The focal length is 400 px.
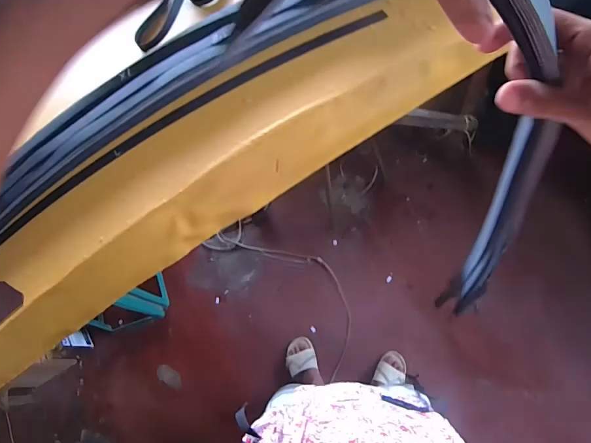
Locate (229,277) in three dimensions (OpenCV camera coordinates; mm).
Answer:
(-254, 212, 1517)

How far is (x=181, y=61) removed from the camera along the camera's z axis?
76.3cm

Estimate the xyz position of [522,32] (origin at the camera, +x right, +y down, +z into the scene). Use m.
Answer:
(0.114, -0.101, 0.169)

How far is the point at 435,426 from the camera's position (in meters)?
0.400

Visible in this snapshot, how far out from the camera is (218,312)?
1508 millimetres

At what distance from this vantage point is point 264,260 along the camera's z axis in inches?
59.59

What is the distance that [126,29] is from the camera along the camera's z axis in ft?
2.861

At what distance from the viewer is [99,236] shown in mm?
756

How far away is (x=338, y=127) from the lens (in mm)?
768

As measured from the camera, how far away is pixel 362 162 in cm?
152.7

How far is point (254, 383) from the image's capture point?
1408 mm
